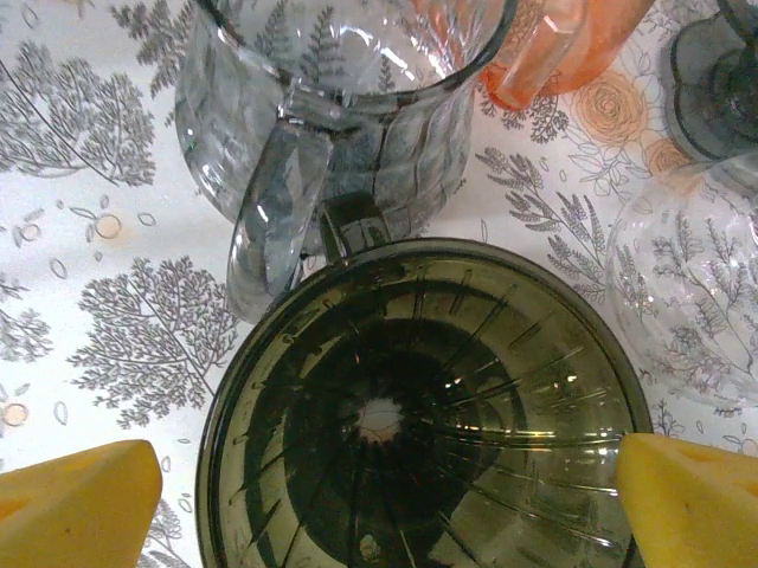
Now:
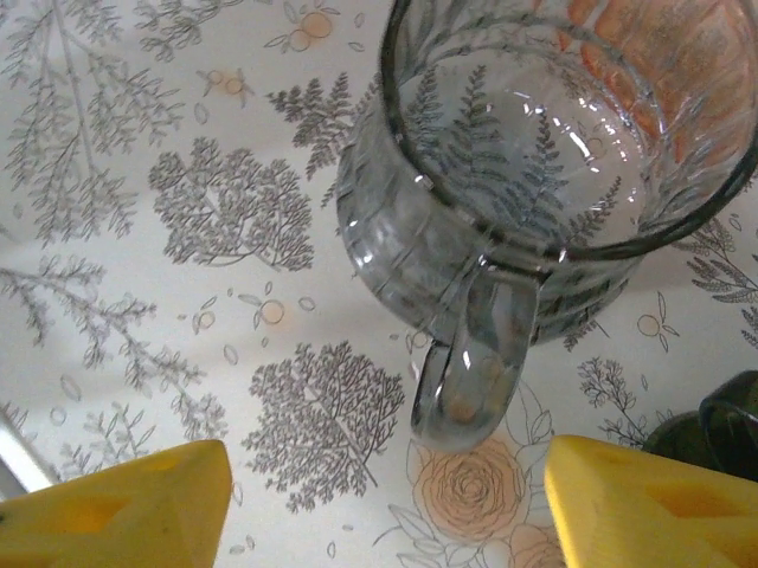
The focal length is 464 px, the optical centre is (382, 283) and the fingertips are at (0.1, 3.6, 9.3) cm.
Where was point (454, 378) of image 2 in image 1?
[250, 230]
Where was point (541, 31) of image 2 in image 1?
out of view
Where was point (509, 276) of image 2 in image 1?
[303, 132]
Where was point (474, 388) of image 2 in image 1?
[267, 240]
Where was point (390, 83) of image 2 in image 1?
out of view
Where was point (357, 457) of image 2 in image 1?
[195, 370]
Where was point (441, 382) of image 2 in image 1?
[241, 237]
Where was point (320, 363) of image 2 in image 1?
[159, 278]
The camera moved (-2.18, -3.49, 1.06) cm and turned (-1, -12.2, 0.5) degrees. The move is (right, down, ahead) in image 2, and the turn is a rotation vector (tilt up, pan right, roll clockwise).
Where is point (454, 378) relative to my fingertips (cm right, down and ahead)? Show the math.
Same point in image 1: (250, 230)
Lens distortion: small
Without the rotation = (250, 230) rotated by (1, 12.2, -0.5) degrees = (352, 225)
Disparity in y = 225 - 378 = -153 px
Pixels from centre = 225 - 283 = -58 px
Depth = (focal length * move down - pixels from centre * move ahead) / disparity = (464 * (-3.49) - (-58) * 1.06) / (-153) = (-1619.36 - (-61.48)) / (-153) = -1557.88 / (-153) = 10.2 cm
Right of the camera = (x - centre x) * depth / focal length = (454 - 382) * 10.2 / 464 = 1.6 cm
Down from the camera = (y - centre y) * depth / focal length = (378 - 283) * 10.2 / 464 = 2.1 cm
From the fingertips = (right, down, depth) - fingertips = (1.6, 2.1, 10.2) - (0.1, 3.6, 9.3) = (1.5, -1.5, 0.9) cm
Between the fingers? maybe
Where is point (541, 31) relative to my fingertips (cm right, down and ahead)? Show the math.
Same point in image 1: out of view, so can't triangulate
Depth by eye ≈ 19.1 cm
Right of the camera = (x - centre x) * depth / focal length = (541 - 382) * 19.1 / 464 = 6.5 cm
Down from the camera = (y - centre y) * depth / focal length = (31 - 283) * 19.1 / 464 = -10.4 cm
From the fingertips = (right, down, depth) - fingertips = (6.5, -10.4, 19.1) - (0.1, 3.6, 9.3) = (6.4, -14.0, 9.8) cm
Between the fingers? no
